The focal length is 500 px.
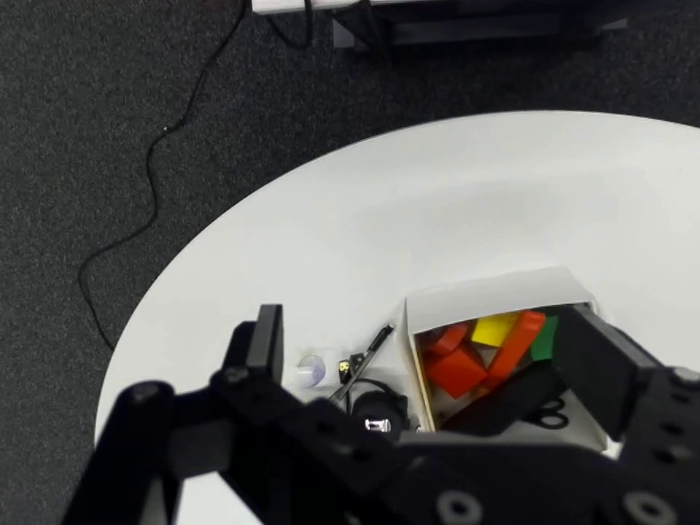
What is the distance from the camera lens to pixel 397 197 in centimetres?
56.6

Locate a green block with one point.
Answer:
(545, 338)

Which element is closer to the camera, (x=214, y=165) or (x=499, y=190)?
(x=499, y=190)

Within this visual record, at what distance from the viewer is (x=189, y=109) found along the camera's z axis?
50.42 inches

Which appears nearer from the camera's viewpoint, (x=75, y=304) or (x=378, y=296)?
(x=378, y=296)

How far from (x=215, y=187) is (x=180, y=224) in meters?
0.157

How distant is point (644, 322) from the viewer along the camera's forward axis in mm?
585

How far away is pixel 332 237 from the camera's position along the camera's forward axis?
588 millimetres

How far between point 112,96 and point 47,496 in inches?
60.39

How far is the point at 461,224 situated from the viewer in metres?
0.569

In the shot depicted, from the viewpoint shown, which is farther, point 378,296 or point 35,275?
point 35,275

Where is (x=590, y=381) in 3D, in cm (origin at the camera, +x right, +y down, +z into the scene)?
(6.6, 3.3, 14.3)

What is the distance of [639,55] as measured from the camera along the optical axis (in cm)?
115.6

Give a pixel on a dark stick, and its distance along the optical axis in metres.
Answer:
(360, 369), 0.632 metres

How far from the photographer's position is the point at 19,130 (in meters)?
1.344

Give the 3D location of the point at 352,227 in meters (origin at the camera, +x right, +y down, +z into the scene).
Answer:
(0.002, -0.040, 0.582)

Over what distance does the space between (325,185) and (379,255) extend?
10.4 centimetres

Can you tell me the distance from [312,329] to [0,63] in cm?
127.2

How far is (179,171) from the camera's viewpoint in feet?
4.404

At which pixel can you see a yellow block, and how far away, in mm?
(493, 329), 551 mm
